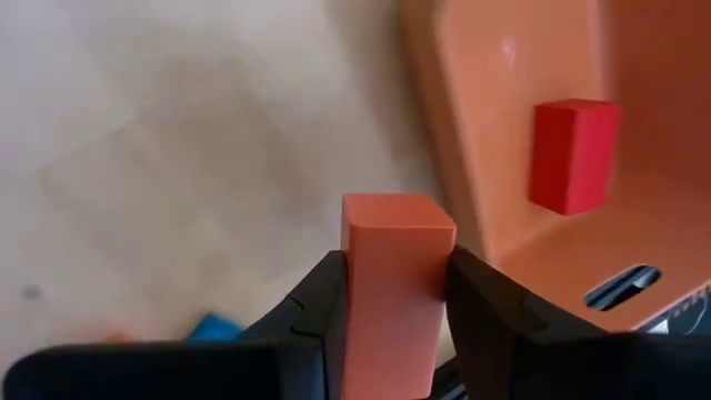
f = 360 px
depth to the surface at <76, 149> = 5.8 inches.
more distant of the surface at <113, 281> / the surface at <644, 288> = The surface at <644, 288>.
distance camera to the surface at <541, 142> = 8.2 inches.
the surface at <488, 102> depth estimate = 7.8 inches.
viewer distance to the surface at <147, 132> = 6.0 inches.
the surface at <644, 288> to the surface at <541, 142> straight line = 3.9 inches.
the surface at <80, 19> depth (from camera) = 5.3 inches.
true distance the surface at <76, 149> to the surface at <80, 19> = 2.0 inches.
